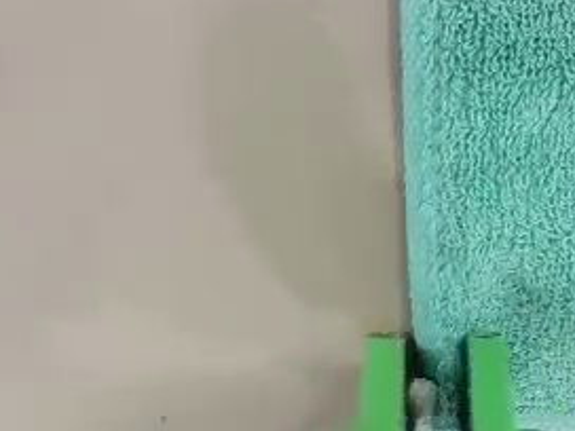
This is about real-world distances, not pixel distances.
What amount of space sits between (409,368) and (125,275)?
61 millimetres

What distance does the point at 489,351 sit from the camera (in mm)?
140

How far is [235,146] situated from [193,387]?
0.182 feet

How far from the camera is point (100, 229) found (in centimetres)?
15.2

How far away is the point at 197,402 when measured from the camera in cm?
16.6

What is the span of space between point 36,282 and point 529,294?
102mm

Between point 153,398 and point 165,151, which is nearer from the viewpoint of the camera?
point 165,151

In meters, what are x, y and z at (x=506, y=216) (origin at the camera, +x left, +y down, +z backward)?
(-0.041, 0.000, -0.141)

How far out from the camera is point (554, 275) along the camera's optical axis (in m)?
0.145

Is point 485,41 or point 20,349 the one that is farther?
point 20,349

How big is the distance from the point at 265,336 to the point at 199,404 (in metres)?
0.024

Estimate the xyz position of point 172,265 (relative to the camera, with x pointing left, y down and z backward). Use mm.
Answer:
(23, 10, -154)

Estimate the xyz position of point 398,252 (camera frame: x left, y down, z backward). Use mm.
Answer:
(-22, 7, -149)

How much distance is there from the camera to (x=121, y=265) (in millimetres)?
154

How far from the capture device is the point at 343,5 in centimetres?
13.2

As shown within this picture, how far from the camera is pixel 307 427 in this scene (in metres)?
0.167

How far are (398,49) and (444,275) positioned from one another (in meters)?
0.045

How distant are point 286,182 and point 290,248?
0.014m

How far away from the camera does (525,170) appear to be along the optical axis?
0.450ft

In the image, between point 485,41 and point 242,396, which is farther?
point 242,396

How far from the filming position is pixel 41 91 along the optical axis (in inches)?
5.60
